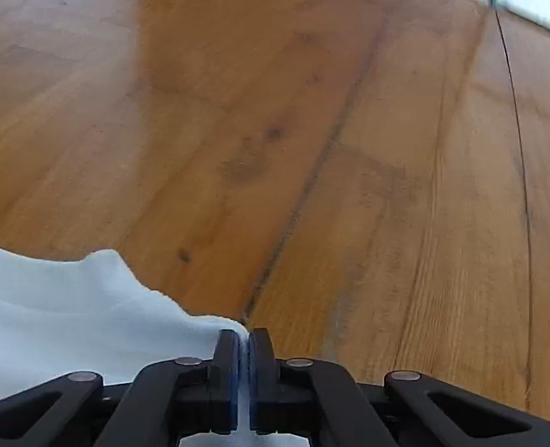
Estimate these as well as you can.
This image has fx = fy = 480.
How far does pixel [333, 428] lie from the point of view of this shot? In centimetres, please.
roughly 7.2 cm
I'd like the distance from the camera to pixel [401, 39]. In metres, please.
roughly 0.450 m
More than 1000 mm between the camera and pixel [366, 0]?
no
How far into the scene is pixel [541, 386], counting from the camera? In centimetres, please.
roughly 20.7 cm
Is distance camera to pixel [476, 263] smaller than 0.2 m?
no
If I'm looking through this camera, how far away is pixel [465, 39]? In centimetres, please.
roughly 49.3 cm
